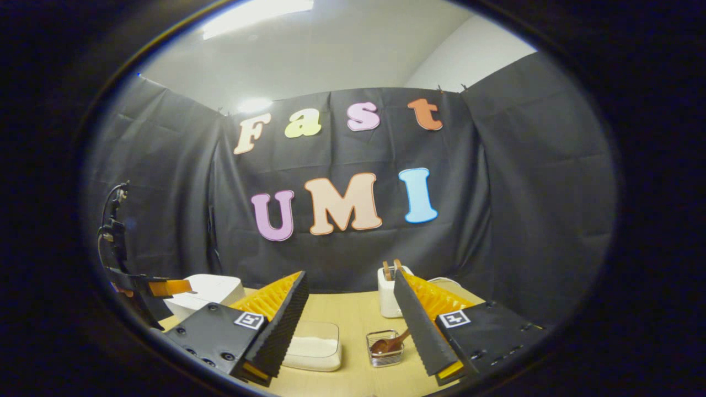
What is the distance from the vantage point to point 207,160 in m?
0.74

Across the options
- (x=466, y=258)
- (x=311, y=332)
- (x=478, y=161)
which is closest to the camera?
(x=311, y=332)

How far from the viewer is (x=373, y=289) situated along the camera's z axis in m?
0.82

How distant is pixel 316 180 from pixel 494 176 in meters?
1.03

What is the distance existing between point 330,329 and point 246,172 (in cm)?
96.5

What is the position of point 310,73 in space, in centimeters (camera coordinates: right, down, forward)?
(-41.1, -148.2, 126.3)

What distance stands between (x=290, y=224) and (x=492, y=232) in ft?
3.72

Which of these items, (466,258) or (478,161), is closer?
(466,258)

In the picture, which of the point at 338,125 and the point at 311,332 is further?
the point at 338,125

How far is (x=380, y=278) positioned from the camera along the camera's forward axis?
1.863 feet

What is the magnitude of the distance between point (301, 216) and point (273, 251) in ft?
0.89

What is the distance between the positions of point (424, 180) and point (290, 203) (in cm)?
72.1

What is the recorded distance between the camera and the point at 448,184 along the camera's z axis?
862 mm

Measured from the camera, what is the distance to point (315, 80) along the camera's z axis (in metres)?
1.32

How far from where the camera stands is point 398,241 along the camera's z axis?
0.85 meters

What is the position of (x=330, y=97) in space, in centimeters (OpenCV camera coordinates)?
(-14.9, -81.8, 99.9)

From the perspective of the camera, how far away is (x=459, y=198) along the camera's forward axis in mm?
827

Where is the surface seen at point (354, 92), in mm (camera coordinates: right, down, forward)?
(17, -875, 1008)

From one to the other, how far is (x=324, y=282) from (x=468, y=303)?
2.936 feet

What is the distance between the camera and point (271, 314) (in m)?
0.07

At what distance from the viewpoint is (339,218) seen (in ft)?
2.90

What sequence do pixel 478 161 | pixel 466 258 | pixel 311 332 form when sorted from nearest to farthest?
1. pixel 311 332
2. pixel 466 258
3. pixel 478 161

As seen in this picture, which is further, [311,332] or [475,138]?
[475,138]
